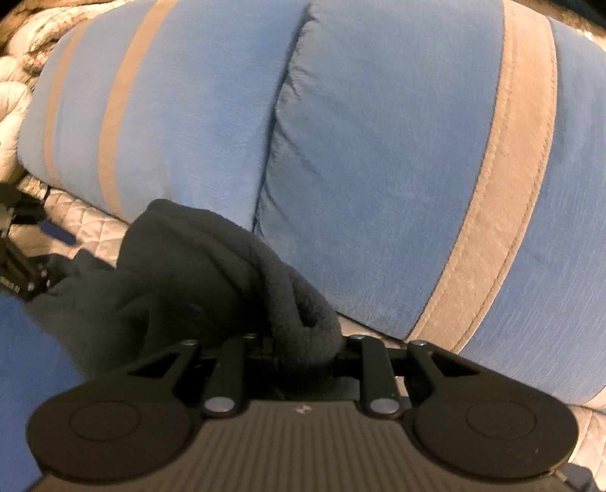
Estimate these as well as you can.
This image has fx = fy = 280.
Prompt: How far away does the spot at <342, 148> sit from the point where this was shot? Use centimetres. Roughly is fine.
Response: It's 17 cm away.

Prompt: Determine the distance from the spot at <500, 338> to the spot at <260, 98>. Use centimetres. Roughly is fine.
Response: About 27 cm apart.

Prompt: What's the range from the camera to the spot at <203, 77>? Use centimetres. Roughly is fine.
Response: About 20 cm.

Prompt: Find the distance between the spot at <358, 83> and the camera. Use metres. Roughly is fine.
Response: 0.16 m.

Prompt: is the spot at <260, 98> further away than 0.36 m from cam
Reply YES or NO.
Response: NO

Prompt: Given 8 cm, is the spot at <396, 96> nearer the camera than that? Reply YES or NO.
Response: NO

